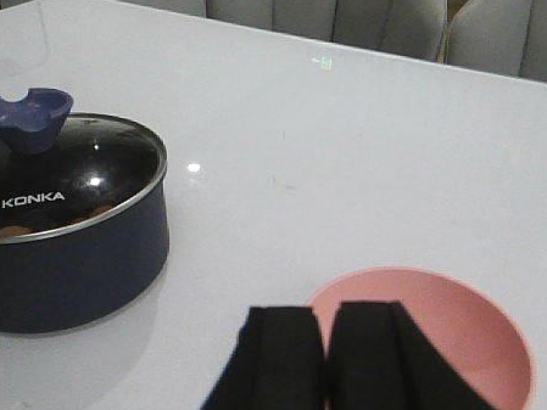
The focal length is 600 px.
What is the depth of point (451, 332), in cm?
38.4
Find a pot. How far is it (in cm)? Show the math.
Position in the image: (45, 220)
Edge pixels: (47, 89), (47, 331)
Size in the image = 331 - 89 = 242 px
Actual size ~ 16.4 cm
Depth = focal length * actual size / size in the image = 600 * 16.4 / 242 = 40.7 cm
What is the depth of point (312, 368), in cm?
9.0
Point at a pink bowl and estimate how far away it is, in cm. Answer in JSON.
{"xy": [474, 333], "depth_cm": 37.2}
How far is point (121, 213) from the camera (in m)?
0.384
